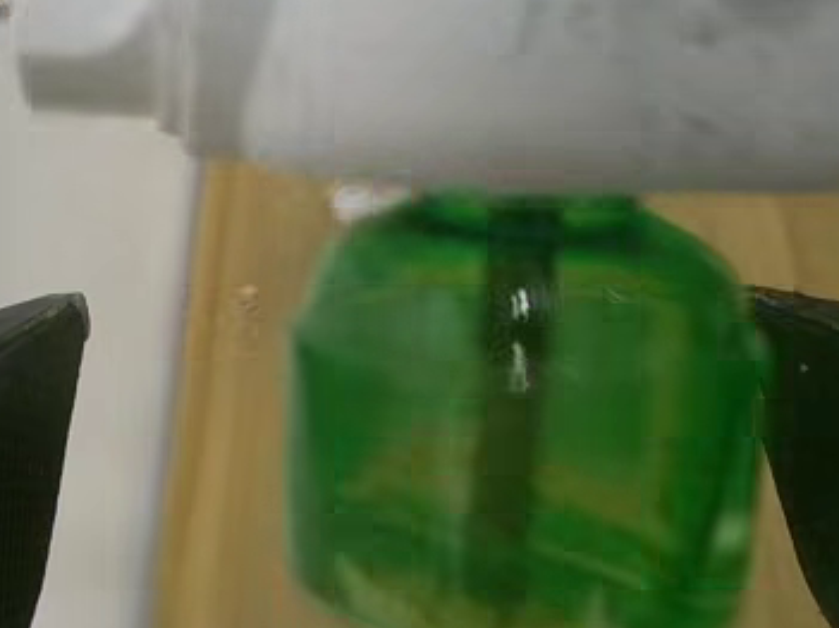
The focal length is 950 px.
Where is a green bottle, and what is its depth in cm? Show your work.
Pixel: (522, 462)
Edges: (292, 434), (756, 440)
Apparent size = sqrt((756 - 292)^2 + (440 - 434)^2) = 464 px
Physical size ≈ 4.2 cm
Distance = focal length * physical size / apparent size = 950 * 4.2 / 464 = 8.6 cm
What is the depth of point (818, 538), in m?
0.084
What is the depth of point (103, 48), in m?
0.066
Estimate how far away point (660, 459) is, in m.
0.079
